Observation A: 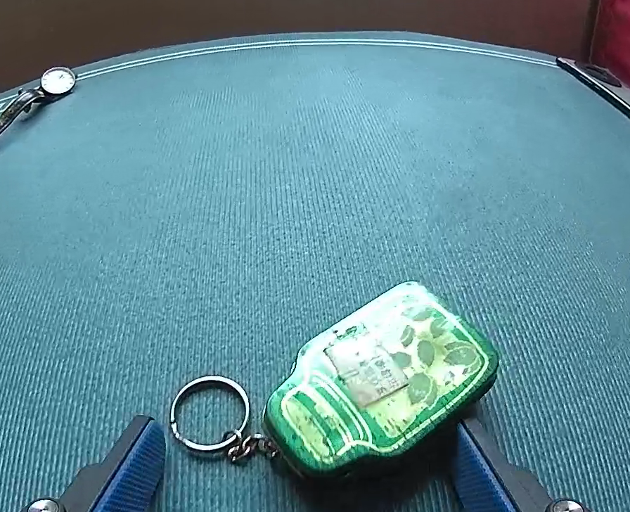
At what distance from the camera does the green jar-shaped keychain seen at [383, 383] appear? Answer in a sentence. The green jar-shaped keychain seen at [383, 383] sits 10.9 cm from the camera.
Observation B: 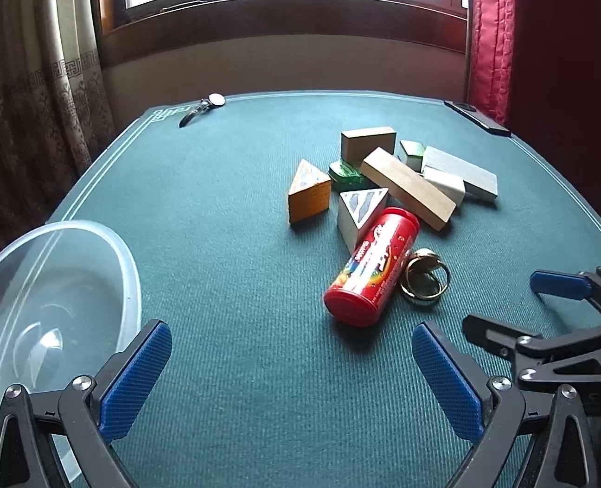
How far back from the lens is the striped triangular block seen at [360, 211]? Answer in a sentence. The distance from the camera to the striped triangular block seen at [360, 211] is 19.8 cm.
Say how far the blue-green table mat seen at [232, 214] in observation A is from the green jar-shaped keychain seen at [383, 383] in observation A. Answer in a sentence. The actual distance between the blue-green table mat seen at [232, 214] in observation A and the green jar-shaped keychain seen at [383, 383] in observation A is close to 10.7 cm.
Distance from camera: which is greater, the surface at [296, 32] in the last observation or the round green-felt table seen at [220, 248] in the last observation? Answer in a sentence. Of the surface at [296, 32] in the last observation and the round green-felt table seen at [220, 248] in the last observation, the more distant from the viewpoint is the surface at [296, 32] in the last observation.
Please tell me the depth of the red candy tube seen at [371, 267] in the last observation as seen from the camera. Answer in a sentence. Relative to the camera, the red candy tube seen at [371, 267] in the last observation sits at a depth of 16.3 cm.
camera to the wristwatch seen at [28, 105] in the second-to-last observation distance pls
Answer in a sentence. The depth of the wristwatch seen at [28, 105] in the second-to-last observation is 26.9 cm.
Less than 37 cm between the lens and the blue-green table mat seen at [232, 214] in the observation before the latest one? Yes
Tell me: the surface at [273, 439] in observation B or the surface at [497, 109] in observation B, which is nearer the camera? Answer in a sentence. Between the surface at [273, 439] in observation B and the surface at [497, 109] in observation B, the one that comes first in depth is the surface at [273, 439] in observation B.
